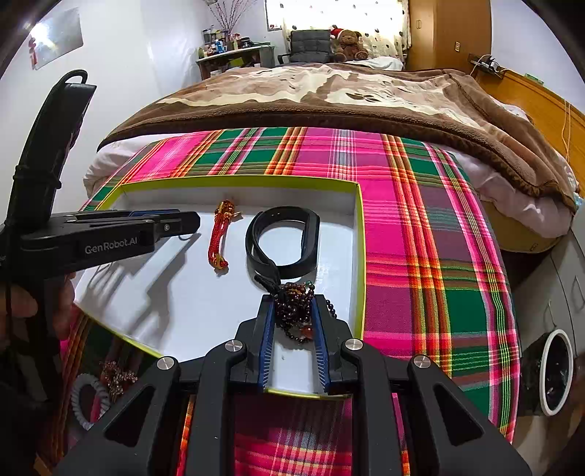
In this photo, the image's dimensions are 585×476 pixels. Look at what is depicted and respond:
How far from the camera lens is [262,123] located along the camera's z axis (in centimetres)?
43.6

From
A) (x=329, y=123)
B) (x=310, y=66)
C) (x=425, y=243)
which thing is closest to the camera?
(x=425, y=243)

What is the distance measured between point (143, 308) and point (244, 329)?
0.11 metres

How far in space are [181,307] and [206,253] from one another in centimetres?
5.0

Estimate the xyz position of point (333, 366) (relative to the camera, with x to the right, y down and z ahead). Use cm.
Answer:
(1.5, 4.1, 6.9)

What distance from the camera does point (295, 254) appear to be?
0.17 meters

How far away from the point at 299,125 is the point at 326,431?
48.2 centimetres

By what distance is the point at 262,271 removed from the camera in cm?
14.9

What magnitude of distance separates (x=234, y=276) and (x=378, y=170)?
0.619 ft

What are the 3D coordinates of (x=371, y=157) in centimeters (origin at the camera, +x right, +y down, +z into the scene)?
(9.8, -10.7, 24.7)

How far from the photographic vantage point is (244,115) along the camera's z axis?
0.44m

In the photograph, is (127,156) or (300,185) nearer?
(300,185)

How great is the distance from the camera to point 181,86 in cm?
156.9

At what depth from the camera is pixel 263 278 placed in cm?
15.0

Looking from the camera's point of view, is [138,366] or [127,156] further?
[127,156]

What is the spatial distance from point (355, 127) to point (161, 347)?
1.516ft

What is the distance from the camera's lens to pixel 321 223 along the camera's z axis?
0.606 ft

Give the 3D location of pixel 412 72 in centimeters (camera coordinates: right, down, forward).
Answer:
(92.4, -131.4, 113.8)

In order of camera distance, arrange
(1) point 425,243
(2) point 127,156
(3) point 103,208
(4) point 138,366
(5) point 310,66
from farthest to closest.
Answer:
(5) point 310,66
(2) point 127,156
(3) point 103,208
(1) point 425,243
(4) point 138,366

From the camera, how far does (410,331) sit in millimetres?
123

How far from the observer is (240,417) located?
99mm

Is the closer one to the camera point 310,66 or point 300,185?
point 300,185

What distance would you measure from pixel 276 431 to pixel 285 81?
3.631 ft
